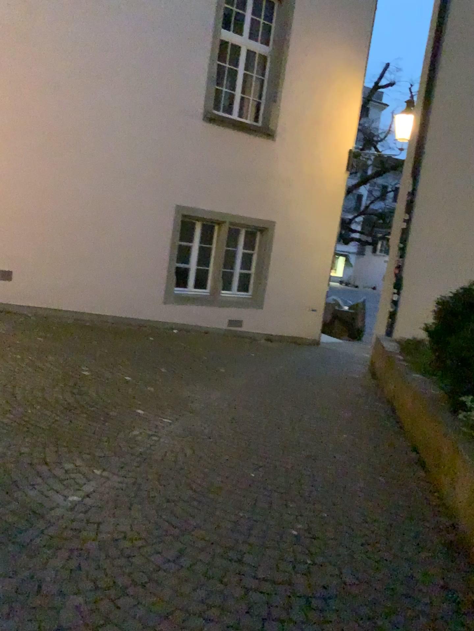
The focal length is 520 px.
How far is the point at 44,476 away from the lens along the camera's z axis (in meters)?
3.09

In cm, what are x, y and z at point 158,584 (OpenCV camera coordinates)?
(-34, 118, 225)

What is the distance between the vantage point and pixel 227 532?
2725 millimetres

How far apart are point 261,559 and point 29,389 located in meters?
2.72

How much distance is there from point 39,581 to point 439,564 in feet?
6.26

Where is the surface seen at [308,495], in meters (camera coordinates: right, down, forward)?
(0.45, 1.17, 3.27)

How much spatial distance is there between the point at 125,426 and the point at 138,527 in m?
1.50

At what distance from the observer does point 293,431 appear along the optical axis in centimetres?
455

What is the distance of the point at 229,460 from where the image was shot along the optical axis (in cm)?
372

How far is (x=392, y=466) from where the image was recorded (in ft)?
13.1

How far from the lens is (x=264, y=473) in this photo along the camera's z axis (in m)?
3.55

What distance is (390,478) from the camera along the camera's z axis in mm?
3738

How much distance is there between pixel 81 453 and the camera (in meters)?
3.49

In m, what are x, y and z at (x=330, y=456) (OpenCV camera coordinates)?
(0.73, 1.13, 4.03)

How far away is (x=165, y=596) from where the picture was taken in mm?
2180
